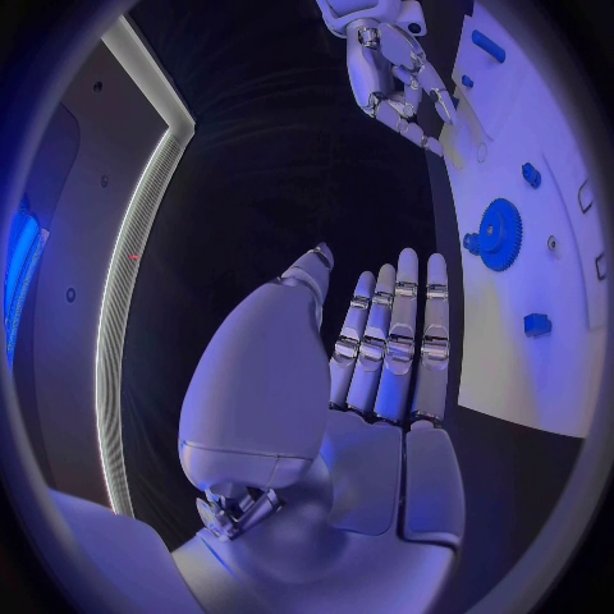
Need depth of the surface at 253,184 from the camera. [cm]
roughly 72.0 cm
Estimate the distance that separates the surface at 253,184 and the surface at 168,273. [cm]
roughly 58.7 cm
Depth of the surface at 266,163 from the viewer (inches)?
roughly 28.6 in
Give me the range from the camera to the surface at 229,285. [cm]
roughly 66.4 cm
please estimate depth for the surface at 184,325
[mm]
roughly 687 mm
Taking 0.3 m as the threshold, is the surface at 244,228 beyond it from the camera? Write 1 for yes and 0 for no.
1
